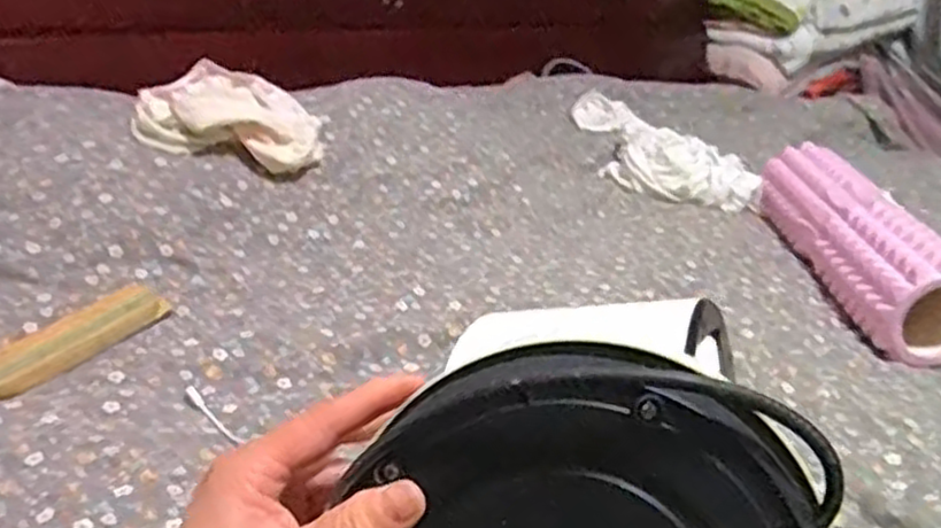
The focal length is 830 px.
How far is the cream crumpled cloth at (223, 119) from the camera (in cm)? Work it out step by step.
Edges: (134, 102), (322, 143)
Actual size ~ 22.5 cm
Size in the image = sqrt((322 - 134)**2 + (143 - 102)**2) = 192 px
Distance from the camera = focal length * actual size / size in the image = 830 * 22.5 / 192 = 97.3 cm
